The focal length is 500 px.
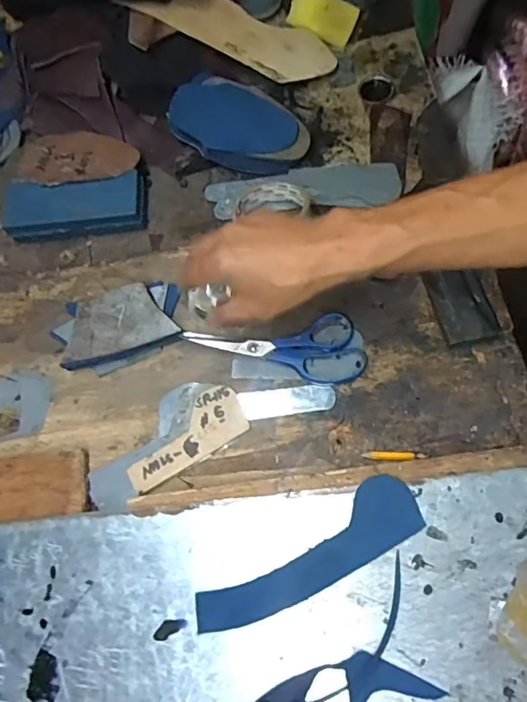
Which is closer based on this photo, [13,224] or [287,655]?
[287,655]

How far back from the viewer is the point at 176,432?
48.2 cm

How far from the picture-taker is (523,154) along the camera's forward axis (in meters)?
1.436

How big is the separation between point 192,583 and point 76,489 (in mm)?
140

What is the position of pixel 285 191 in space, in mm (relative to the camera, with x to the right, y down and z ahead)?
(25, -179, 575)

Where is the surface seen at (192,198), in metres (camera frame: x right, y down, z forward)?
(-0.083, -0.178, 0.605)

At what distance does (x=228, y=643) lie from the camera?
15.44 inches

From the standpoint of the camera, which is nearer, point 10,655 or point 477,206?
point 477,206

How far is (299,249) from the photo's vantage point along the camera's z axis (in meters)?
0.379

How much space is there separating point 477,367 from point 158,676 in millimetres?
392

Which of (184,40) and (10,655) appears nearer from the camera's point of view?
(10,655)

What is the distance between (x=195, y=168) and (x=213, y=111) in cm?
6.6

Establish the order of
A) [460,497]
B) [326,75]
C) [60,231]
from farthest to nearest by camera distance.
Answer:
[326,75], [60,231], [460,497]

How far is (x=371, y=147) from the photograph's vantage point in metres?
0.611

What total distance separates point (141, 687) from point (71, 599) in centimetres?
9.3

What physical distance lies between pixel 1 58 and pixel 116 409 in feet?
1.674

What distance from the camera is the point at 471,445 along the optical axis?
44.3 centimetres

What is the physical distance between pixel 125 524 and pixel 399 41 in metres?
0.663

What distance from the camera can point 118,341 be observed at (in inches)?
19.65

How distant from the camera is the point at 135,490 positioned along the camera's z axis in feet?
1.517

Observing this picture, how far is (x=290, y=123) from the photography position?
0.611 metres

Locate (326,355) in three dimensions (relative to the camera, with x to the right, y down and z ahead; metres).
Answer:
(0.062, 0.005, 0.489)

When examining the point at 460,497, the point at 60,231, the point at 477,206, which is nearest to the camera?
the point at 477,206
